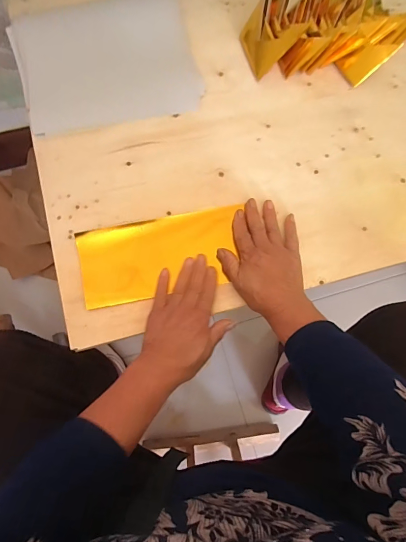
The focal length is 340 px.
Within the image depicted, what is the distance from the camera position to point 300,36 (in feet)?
1.783

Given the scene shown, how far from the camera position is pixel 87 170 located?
515 millimetres

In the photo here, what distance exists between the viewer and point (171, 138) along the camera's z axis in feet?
1.734

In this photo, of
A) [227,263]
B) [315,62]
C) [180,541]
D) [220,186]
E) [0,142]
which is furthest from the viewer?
[0,142]

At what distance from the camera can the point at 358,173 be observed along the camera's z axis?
512 mm

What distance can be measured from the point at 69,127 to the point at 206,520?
0.546 m

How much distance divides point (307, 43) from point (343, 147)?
16.7cm

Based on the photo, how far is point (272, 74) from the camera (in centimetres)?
57.0

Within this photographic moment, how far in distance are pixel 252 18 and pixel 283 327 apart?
1.679 ft

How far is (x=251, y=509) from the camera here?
27.2 cm

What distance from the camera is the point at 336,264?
1.534 feet

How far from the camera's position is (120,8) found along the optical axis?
23.74 inches

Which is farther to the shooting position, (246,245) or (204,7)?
(204,7)

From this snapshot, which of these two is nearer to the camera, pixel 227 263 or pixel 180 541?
pixel 180 541

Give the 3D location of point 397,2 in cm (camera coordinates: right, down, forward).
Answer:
(34.3, -46.7, 63.2)

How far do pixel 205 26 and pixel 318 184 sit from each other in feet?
1.111

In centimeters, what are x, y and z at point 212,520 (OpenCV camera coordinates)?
(0.8, 21.4, 27.0)

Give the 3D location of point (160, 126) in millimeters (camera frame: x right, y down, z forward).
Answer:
(-64, -219, 537)

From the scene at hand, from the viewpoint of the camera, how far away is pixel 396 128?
546 millimetres

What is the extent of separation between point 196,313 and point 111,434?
16.7cm

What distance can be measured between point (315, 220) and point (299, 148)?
0.398 ft

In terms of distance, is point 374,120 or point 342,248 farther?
point 374,120

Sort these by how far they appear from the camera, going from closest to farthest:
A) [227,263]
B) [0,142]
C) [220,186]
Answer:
1. [227,263]
2. [220,186]
3. [0,142]
